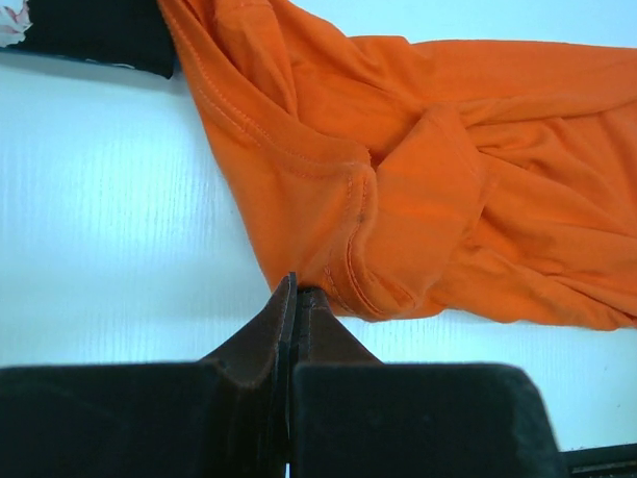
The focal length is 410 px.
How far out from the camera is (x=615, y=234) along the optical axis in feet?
1.088

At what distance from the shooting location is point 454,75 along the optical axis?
322 mm

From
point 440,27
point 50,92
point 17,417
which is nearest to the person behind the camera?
point 17,417

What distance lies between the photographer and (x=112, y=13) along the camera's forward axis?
22.7 centimetres

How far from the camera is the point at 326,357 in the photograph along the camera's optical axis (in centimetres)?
8.0

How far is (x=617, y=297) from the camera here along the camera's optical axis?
334mm

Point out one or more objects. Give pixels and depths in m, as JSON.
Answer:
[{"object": "orange t-shirt", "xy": [456, 173], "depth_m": 0.283}]

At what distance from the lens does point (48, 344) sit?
0.841ft

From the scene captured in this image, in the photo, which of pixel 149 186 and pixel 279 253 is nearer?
pixel 279 253

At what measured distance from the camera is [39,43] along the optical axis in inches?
8.92

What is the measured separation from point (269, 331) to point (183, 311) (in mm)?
199

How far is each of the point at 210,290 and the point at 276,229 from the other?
0.237 feet

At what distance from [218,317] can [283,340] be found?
203 millimetres

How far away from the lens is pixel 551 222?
0.323 meters

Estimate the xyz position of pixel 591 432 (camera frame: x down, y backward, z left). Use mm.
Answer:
(171, -353, -241)

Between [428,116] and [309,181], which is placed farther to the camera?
[428,116]

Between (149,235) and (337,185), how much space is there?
139 mm

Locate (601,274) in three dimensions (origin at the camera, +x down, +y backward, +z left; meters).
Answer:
(0.030, -0.336, -0.238)
